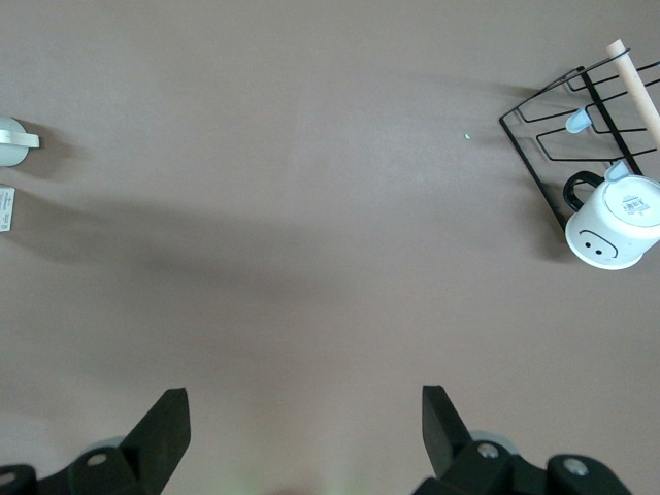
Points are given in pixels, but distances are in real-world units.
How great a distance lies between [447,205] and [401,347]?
0.239m

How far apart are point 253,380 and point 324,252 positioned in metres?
0.253

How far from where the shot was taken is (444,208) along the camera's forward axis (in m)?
0.609

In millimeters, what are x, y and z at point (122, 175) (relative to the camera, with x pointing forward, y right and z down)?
(620, -329, -115)

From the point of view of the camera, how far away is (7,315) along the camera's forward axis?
0.669m

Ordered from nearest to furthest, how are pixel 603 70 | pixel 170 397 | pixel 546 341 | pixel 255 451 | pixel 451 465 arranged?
1. pixel 451 465
2. pixel 170 397
3. pixel 603 70
4. pixel 546 341
5. pixel 255 451

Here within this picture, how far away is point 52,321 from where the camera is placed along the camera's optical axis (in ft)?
2.195

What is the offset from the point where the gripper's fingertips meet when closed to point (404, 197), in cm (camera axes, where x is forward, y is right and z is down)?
(44.5, 12.1, -13.8)

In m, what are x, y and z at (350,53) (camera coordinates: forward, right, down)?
(0.573, 0.025, -0.283)

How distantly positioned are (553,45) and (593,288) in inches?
14.48

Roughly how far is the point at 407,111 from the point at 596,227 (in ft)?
0.967

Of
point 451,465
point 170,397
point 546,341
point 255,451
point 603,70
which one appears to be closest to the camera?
point 451,465

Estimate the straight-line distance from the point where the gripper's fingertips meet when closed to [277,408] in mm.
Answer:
568

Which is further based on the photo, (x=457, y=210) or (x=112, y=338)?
(x=112, y=338)

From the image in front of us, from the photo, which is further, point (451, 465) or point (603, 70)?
point (603, 70)

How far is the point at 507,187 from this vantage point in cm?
59.9

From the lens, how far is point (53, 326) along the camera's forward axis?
2.202ft

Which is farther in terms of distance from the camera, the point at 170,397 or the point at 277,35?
the point at 277,35

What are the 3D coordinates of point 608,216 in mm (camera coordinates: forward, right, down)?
(474, 331, -40)

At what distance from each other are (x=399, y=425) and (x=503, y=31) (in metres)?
0.635

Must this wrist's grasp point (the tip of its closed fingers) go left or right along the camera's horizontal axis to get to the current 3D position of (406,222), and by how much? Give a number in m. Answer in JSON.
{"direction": "right", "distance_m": 0.125}

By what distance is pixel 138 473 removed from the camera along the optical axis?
11.2 cm

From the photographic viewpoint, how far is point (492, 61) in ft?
1.859

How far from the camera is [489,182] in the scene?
59.9 centimetres

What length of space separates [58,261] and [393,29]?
0.638 meters

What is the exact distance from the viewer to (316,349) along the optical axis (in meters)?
0.661

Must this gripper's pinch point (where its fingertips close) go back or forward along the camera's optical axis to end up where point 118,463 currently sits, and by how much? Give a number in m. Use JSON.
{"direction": "back", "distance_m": 0.061}
